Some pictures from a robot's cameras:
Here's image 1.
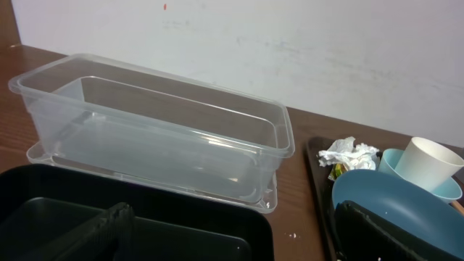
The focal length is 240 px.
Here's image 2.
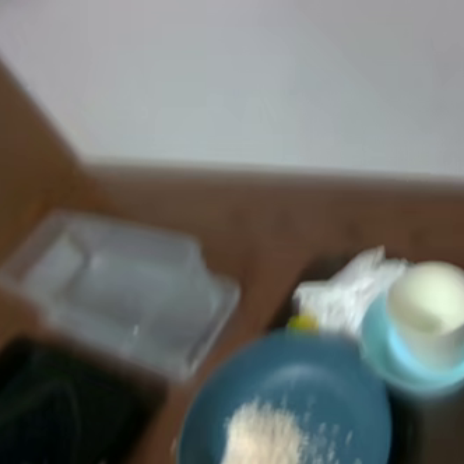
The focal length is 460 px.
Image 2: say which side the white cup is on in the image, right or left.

right

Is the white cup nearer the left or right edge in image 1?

right

